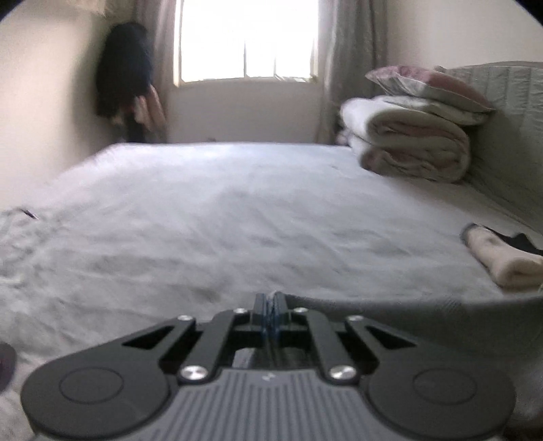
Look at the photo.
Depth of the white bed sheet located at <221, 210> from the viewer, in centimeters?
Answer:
51.1 cm
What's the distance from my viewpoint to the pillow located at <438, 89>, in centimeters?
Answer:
64.6 cm
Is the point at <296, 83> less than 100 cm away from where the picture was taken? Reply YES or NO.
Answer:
NO
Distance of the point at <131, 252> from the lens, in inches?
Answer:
14.5 in
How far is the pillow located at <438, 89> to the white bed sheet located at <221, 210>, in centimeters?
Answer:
87.5 cm
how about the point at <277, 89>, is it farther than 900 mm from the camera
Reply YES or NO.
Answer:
YES
